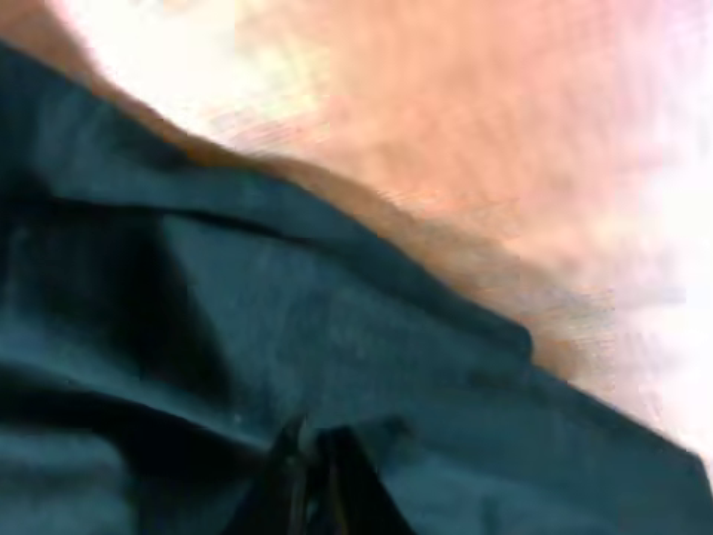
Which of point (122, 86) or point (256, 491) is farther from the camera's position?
point (122, 86)

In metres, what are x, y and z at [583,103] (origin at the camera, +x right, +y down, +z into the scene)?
(0.040, -0.029, 0.086)

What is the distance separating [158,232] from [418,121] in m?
0.059

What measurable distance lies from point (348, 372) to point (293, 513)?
42 millimetres

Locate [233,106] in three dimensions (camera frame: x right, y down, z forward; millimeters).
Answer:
(-25, -32, 95)

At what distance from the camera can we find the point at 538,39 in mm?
85

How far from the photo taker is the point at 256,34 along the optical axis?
0.298 ft

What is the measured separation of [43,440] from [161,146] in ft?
0.272

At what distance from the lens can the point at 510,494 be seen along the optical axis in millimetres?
107

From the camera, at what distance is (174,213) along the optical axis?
3.96 inches

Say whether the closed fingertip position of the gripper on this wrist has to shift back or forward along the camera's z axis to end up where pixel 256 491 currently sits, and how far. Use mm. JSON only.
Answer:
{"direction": "back", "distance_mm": 31}

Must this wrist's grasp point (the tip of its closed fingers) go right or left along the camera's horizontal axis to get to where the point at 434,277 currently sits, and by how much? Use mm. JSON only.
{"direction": "right", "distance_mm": 22}

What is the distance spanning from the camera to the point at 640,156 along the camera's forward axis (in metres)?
0.087

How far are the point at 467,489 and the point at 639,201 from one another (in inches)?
2.70

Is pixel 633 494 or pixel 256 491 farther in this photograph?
pixel 633 494

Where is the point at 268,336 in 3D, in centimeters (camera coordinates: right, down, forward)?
(-1.9, 1.5, 10.2)

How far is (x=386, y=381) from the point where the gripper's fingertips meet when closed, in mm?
18

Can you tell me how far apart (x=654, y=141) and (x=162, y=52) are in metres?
0.093

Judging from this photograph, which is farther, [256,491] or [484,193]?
[484,193]

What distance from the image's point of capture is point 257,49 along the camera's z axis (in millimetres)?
92

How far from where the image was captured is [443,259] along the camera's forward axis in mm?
97

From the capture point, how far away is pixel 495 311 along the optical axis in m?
0.099

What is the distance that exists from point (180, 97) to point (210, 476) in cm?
8.8

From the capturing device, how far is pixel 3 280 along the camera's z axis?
106mm

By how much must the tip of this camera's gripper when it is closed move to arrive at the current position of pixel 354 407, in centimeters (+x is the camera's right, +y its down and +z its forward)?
(0.6, -0.5, 0.7)
